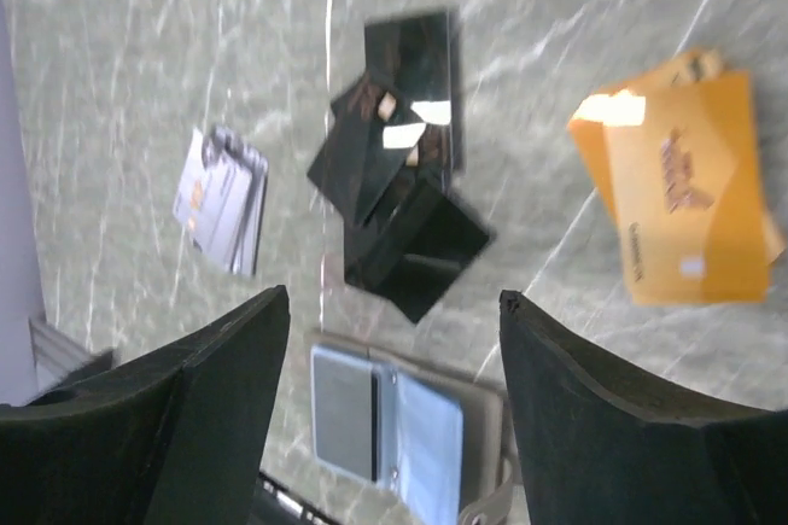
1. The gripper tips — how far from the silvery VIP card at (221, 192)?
29.1 cm
